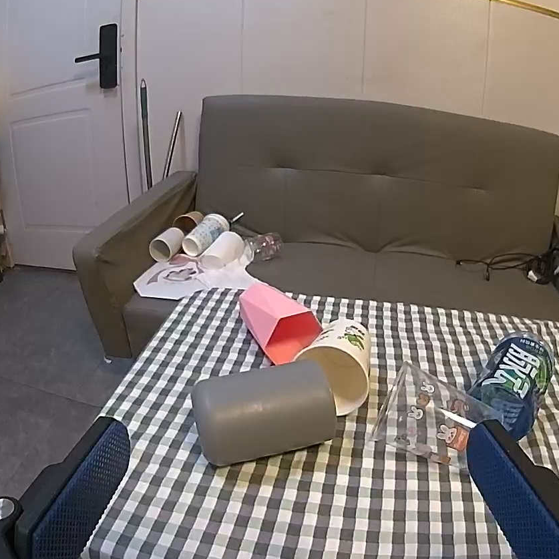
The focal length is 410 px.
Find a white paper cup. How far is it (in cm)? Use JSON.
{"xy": [340, 366], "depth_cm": 35.0}
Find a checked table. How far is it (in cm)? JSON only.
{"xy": [312, 515], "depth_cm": 27.6}
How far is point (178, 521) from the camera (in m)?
0.262
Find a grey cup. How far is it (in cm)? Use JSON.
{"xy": [266, 413], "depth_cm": 29.3}
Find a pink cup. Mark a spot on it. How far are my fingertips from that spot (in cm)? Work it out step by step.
Where the fingertips would meet: at (297, 411), depth ≈ 13.1 cm
Pink cup: at (278, 321), depth ≈ 40.2 cm
Ahead = object depth - fingertip depth = 40.2 - 13.1 = 27.1 cm
Right of the fingertips ≈ -1.8 cm
Down from the fingertips ≈ -1.8 cm
Straight-line distance = √(ahead² + right² + down²) = √(27.1² + (-1.8)² + (-1.8)²) = 27.2 cm
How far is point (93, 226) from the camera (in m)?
1.571
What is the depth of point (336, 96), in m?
1.193
